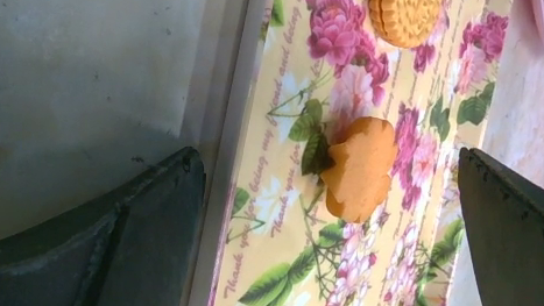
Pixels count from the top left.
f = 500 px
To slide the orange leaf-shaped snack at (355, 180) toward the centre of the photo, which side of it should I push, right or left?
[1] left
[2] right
[2] right
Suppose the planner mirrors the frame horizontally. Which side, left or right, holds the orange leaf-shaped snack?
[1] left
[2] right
[1] left
